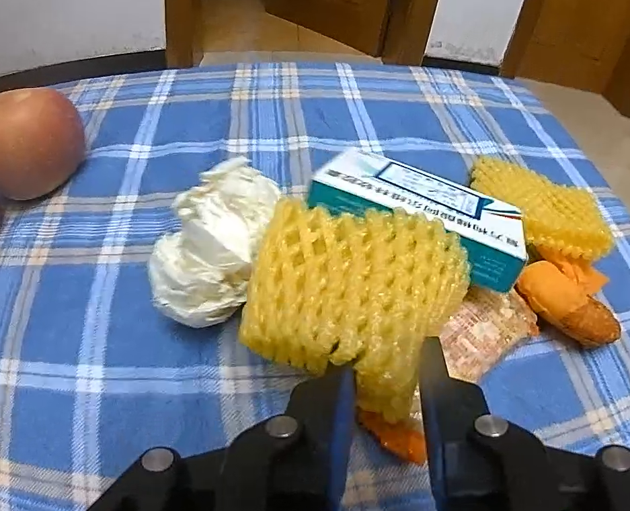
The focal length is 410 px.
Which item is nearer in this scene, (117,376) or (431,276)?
(431,276)

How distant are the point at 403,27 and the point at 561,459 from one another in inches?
63.73

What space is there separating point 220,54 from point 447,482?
73.37 inches

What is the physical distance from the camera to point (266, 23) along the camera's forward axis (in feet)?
6.174

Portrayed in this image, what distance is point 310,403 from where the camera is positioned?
90mm

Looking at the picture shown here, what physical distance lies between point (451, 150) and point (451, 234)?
15.5cm

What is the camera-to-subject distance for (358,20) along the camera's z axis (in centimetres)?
160.6

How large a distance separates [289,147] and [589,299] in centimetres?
19.2

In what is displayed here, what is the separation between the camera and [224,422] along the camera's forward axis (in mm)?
146

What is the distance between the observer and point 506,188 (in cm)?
21.5

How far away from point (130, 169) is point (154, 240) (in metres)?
0.065

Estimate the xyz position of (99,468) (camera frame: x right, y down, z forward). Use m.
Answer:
(-0.087, 0.080, 0.128)

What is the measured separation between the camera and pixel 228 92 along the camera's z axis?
295 mm

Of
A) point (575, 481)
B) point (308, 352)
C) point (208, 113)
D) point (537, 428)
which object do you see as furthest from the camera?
point (208, 113)

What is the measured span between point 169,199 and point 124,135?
81mm

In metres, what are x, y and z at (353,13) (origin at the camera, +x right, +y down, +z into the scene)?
(0.129, -1.070, 1.607)

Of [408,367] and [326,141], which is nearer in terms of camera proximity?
[408,367]

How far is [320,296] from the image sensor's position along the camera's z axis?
11.7 centimetres

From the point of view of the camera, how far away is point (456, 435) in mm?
73

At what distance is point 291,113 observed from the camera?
0.912 ft

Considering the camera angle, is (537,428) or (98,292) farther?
(98,292)

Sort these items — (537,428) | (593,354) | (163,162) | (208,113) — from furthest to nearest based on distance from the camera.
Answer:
(208,113), (163,162), (593,354), (537,428)

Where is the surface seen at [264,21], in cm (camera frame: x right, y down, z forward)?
(-31.0, -120.1, 190.2)
